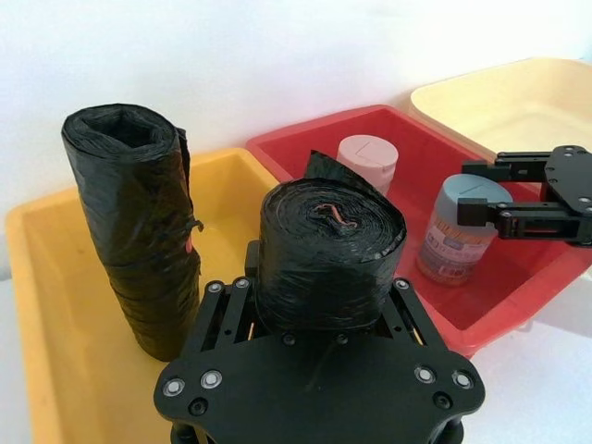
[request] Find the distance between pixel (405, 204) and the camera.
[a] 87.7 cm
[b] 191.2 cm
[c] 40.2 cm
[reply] [c] 40.2 cm
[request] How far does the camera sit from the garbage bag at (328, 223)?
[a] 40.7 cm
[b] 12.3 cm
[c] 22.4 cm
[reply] [b] 12.3 cm
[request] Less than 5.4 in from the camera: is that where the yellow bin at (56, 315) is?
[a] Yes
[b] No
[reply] [b] No
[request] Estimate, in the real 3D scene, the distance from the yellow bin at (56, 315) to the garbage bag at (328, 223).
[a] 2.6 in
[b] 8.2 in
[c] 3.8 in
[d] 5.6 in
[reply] [b] 8.2 in
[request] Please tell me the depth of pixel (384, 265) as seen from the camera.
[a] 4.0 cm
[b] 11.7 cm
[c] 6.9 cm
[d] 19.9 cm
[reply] [b] 11.7 cm
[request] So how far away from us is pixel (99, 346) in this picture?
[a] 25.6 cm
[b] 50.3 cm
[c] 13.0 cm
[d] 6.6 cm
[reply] [a] 25.6 cm
